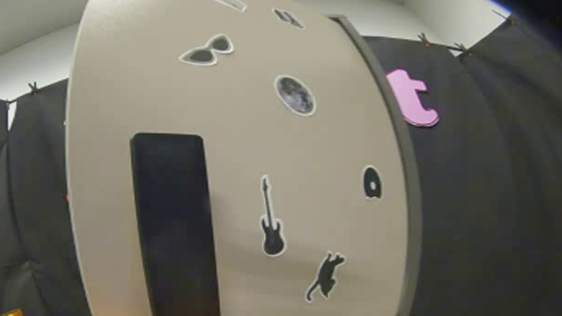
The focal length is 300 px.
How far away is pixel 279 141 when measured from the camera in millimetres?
184

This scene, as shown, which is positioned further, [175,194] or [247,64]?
[247,64]

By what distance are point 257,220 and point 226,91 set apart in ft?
0.289

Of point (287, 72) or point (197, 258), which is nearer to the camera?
point (197, 258)

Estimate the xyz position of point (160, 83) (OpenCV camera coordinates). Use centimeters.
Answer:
(-6.1, -4.9, 14.5)

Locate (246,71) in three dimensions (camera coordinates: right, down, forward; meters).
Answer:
(-0.019, -0.066, 0.187)

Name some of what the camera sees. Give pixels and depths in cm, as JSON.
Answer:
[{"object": "dark handle", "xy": [176, 251], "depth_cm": 10.3}, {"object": "door", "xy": [307, 186], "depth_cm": 18.9}]

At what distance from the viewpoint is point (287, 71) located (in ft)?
0.696

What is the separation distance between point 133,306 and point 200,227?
5.6 centimetres

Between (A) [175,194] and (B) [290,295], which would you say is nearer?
(A) [175,194]

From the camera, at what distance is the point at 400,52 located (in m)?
1.077

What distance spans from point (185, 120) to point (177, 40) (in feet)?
0.215

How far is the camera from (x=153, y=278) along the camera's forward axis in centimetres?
9.4

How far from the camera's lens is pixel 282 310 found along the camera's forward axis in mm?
157

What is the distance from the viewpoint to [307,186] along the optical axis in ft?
0.621

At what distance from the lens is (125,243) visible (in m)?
0.110

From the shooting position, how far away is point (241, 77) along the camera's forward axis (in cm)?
18.2

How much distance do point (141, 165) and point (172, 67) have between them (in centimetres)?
8.2
